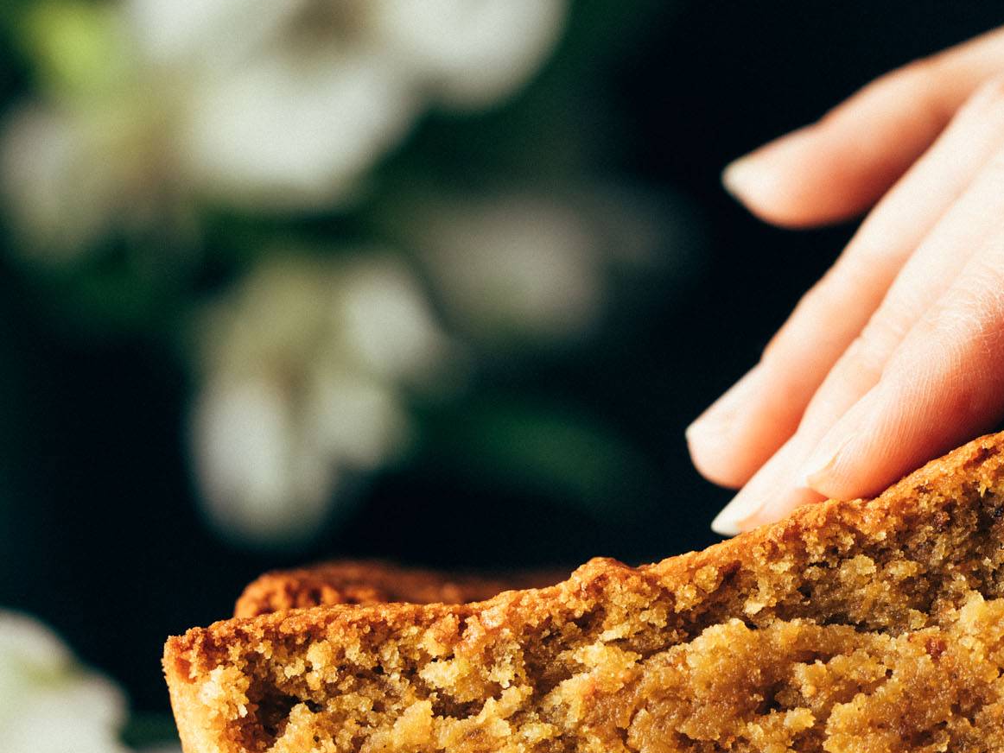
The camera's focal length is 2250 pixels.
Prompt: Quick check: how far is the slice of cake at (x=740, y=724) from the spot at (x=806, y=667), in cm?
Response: 0.9 centimetres.

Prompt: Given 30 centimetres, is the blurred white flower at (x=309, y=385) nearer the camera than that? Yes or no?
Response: No.

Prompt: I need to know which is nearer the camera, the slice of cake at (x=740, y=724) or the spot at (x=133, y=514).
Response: The slice of cake at (x=740, y=724).

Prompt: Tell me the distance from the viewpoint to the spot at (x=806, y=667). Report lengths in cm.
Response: 23.2 centimetres.

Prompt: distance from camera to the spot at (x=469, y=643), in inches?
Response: 9.1 inches.

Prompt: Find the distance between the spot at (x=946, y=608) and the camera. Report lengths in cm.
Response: 23.4 centimetres.

